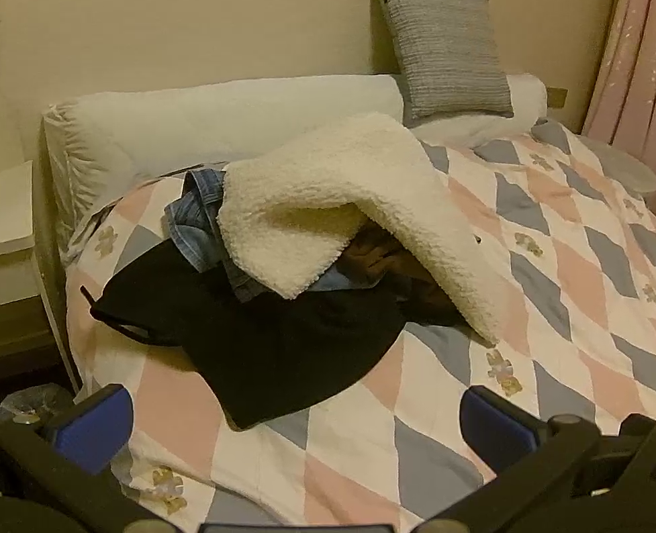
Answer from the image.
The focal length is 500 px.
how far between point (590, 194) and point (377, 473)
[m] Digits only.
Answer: 0.944
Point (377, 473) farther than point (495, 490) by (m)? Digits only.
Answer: 0.517
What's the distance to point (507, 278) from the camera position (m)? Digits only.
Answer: 0.899
